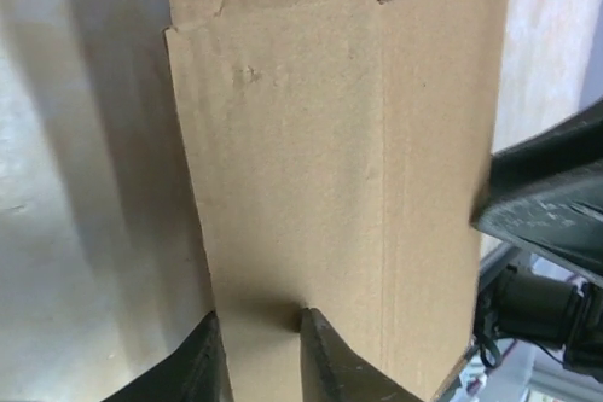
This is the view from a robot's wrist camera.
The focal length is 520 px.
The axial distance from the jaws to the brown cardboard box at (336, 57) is 4.0 centimeters.
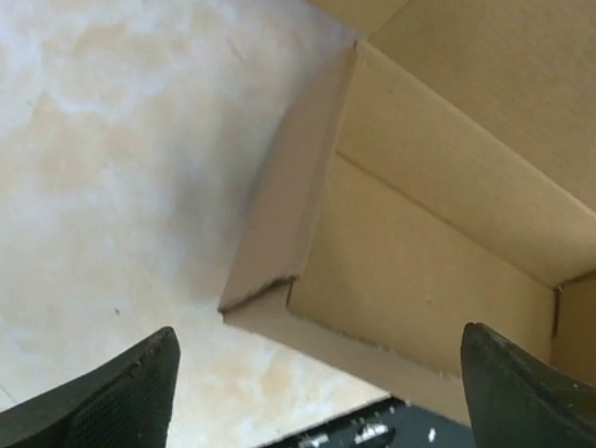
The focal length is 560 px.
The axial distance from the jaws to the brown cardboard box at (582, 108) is 8.8 centimeters.
